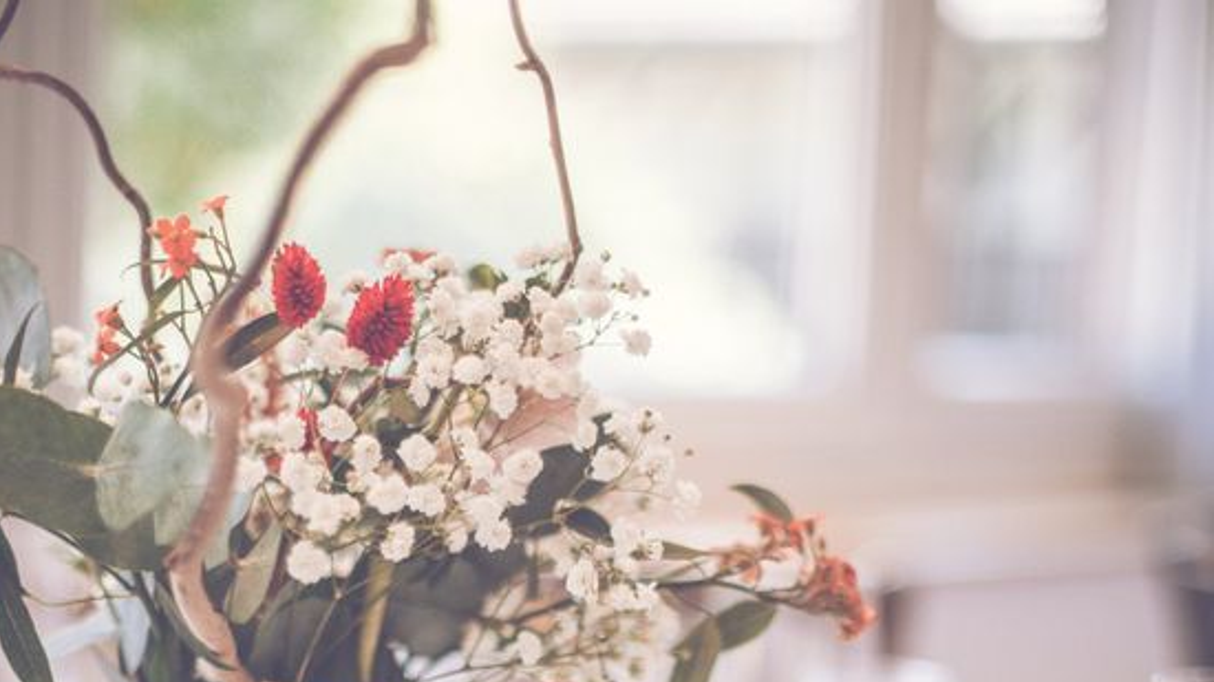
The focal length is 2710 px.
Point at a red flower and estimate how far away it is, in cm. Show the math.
Location: (382, 318)
Endpoints: (371, 363), (400, 276)
Apparent size = sqrt((400 - 371)^2 + (363 - 276)^2) = 92 px
True size ≈ 2.6 cm
Distance = focal length * true size / apparent size = 2710 * 2.6 / 92 = 76.6 cm
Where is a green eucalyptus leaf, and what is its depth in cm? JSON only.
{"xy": [25, 466], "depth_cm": 76.9}
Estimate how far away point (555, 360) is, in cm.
81.3
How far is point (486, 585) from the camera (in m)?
0.86
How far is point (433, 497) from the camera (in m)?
0.78
